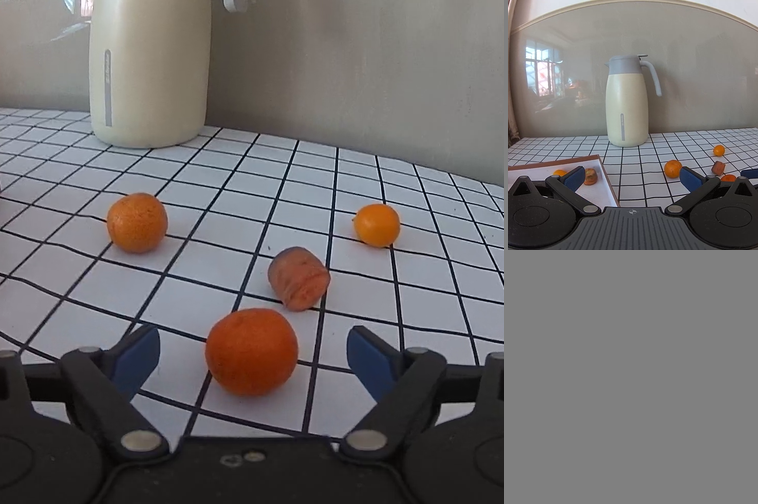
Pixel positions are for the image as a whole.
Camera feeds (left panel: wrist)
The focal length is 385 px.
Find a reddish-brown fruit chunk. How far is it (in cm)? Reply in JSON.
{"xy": [299, 277], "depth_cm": 19.8}
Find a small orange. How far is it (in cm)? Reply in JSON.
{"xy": [376, 225], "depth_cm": 25.7}
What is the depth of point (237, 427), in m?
0.148
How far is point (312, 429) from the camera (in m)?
0.150
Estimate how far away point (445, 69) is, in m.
0.386
